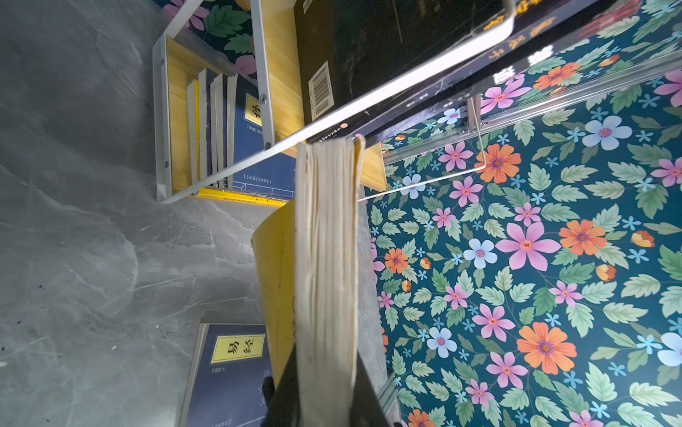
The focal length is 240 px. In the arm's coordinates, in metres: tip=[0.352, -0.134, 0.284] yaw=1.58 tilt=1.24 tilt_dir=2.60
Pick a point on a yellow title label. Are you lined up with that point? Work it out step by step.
Yellow title label: at (235, 347)
Where the gripper would land if lowered straight down: (84, 352)
Gap right in the image ≈ 0.163 m
Gap up in the image ≈ 0.002 m
Image right, in the arm's axes = (cos(yaw), sin(yaw)) = (cos(1.58), sin(1.58)) = (-0.009, 1.000)
Image up, in the arm's axes = (-sin(yaw), cos(yaw)) = (-1.000, -0.009)
Move = gap right × image right + gap up × image up = 0.163 × (-0.009, 1.000) + 0.002 × (-1.000, -0.009) = (-0.003, 0.163) m
Target = tip + move = (0.352, -0.134) + (-0.003, 0.163) = (0.349, 0.029) m
Length of the move = √((-0.003)² + 0.163²) = 0.163 m
Lined up (within 0.02 m)? 0.163 ≥ 0.02, so no
